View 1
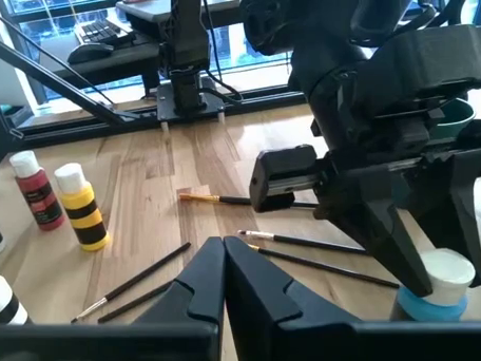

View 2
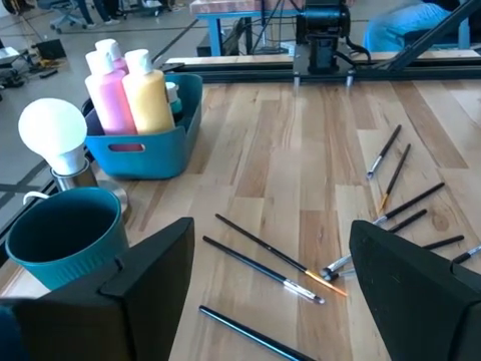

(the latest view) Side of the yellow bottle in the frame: left.
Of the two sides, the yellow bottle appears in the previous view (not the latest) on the left.
